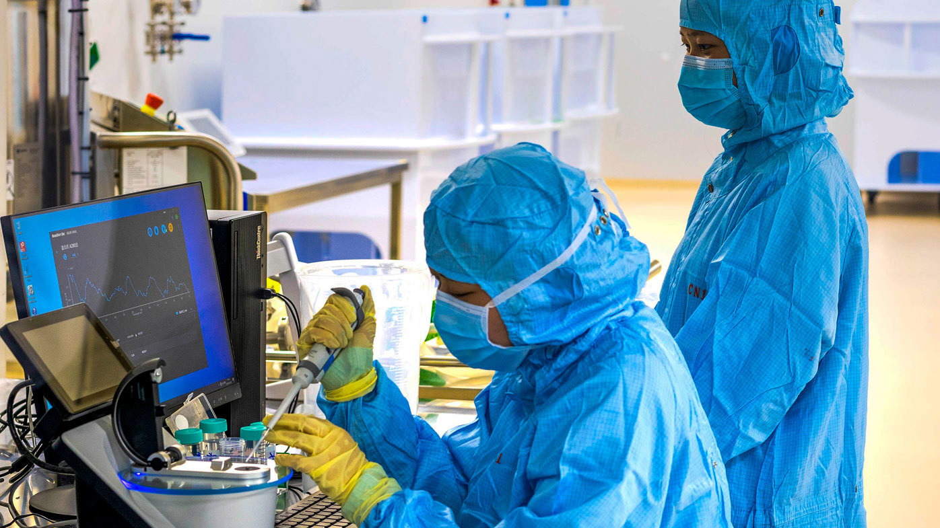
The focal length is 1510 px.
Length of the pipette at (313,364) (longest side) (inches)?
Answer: 9.9 inches.
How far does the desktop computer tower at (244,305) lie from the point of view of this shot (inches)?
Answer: 85.8 inches.
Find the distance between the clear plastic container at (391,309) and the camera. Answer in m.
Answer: 2.352 meters.
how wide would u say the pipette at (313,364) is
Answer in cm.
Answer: 3.1 centimeters.
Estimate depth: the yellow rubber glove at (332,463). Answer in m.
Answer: 1.771 meters.
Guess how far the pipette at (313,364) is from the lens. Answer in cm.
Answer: 187.7 centimeters.
